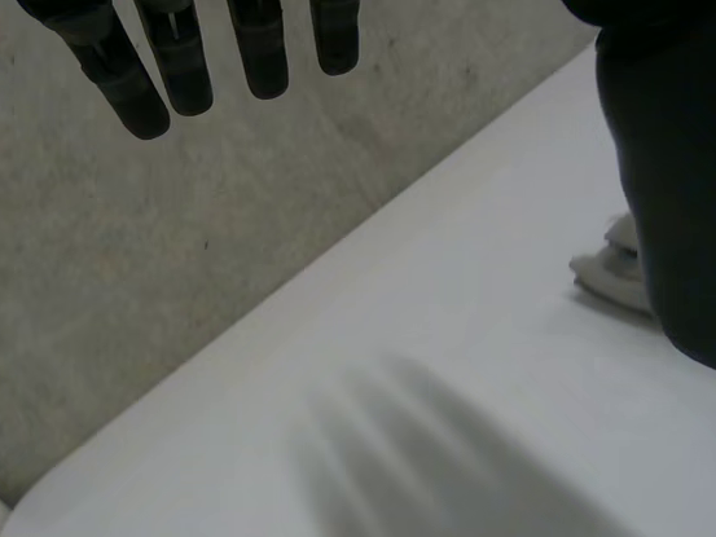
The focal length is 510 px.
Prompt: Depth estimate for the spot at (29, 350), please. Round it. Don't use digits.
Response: fifty-six centimetres

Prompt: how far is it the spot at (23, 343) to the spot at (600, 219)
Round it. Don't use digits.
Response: fifty-nine centimetres

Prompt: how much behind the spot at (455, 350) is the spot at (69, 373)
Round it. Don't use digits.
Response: twenty-seven centimetres

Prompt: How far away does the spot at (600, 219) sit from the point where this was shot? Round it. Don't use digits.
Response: thirty-three centimetres

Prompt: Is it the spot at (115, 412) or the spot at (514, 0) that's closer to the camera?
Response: the spot at (115, 412)

